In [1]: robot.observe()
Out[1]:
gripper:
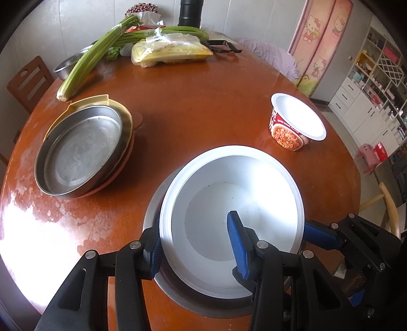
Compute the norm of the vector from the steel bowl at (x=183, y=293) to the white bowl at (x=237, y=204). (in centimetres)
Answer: 9.0
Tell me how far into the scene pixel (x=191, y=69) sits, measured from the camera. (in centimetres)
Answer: 33.2
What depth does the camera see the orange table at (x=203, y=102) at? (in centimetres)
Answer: 26.3
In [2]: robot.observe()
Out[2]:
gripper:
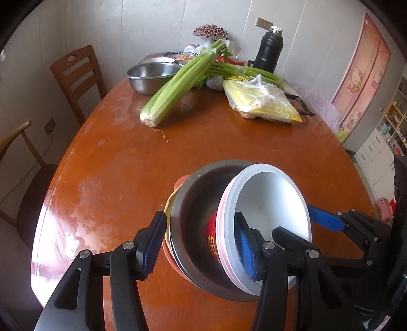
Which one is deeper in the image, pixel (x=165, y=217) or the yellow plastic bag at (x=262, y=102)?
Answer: yellow plastic bag at (x=262, y=102)
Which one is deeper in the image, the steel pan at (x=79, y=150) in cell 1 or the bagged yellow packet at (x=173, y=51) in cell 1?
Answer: bagged yellow packet
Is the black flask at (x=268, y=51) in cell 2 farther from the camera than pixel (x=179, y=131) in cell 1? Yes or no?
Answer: Yes.
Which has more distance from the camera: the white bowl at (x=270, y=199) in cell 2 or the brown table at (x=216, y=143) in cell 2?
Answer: brown table
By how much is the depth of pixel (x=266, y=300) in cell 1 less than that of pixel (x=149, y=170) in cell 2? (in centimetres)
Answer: 19.5
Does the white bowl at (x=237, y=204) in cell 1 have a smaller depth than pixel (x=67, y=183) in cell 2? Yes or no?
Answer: Yes.
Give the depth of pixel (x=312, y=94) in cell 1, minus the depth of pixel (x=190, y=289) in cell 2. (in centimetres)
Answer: 157.8
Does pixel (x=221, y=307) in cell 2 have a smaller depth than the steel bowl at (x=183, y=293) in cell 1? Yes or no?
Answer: No.
